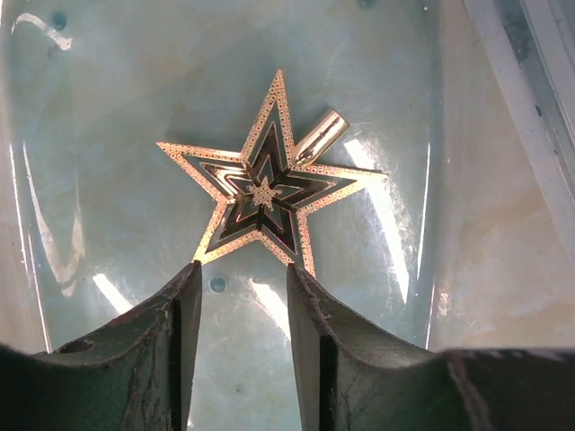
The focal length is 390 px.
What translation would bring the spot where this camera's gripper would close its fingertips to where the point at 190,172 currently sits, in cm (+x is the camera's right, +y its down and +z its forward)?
(-2.6, -4.0, 2.2)

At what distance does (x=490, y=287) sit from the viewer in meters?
0.177

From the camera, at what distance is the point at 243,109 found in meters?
0.164

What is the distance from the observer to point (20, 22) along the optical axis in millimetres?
159

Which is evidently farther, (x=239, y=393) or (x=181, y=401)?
(x=239, y=393)

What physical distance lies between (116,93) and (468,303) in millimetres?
181

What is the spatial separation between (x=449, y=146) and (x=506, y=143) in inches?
0.86

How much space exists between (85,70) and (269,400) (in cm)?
17.9

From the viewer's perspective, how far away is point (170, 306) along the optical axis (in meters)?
0.095

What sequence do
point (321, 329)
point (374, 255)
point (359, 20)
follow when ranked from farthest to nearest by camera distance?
point (374, 255)
point (359, 20)
point (321, 329)

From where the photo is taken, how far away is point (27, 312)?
19.1cm

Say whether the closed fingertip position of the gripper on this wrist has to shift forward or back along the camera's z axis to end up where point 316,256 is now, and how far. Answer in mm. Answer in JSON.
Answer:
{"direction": "forward", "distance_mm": 29}

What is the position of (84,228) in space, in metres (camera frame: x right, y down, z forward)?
(-0.098, 0.006, 0.179)

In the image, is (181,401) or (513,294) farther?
(513,294)

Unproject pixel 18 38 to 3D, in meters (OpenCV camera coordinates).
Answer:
(-0.118, -0.078, 0.160)

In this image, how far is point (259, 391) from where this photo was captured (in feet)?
0.639

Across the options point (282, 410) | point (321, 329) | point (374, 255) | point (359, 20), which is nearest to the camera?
point (321, 329)

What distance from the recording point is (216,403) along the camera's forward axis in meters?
0.198

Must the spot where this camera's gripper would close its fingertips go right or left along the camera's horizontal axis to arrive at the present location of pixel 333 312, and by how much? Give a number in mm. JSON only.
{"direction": "right", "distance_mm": 28}

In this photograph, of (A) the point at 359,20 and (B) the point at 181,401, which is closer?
(B) the point at 181,401

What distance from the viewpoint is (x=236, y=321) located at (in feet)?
0.612

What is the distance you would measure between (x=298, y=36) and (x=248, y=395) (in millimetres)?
170

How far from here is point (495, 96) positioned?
159mm

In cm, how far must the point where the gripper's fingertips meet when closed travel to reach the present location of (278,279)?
3.6

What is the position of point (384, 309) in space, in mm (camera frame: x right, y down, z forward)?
(44, 43, 181)

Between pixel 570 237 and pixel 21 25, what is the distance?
0.251 metres

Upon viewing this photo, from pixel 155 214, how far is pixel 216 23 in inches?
3.40
